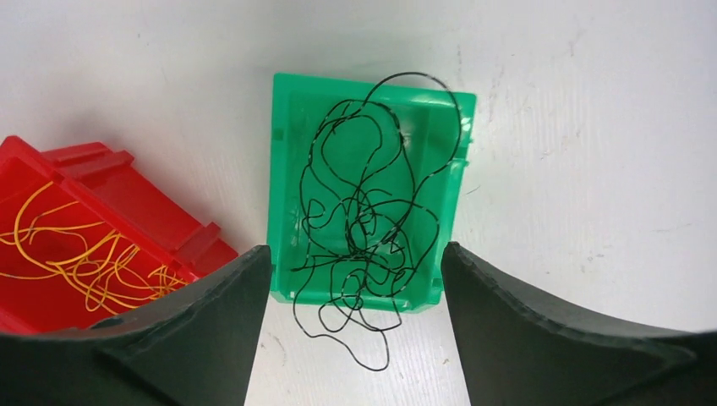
[request] Who's farther from the camera here, the white worktop at column 592, row 127 or the green plastic bin at column 283, row 169?
[reply] The white worktop is farther.
[request] Who's closer to the camera, the surface at column 475, row 384 or the surface at column 96, row 51?
[reply] The surface at column 475, row 384, I think.
[request] How much distance separates the camera from the surface at column 92, row 299?
[reply] Its depth is about 297 mm.
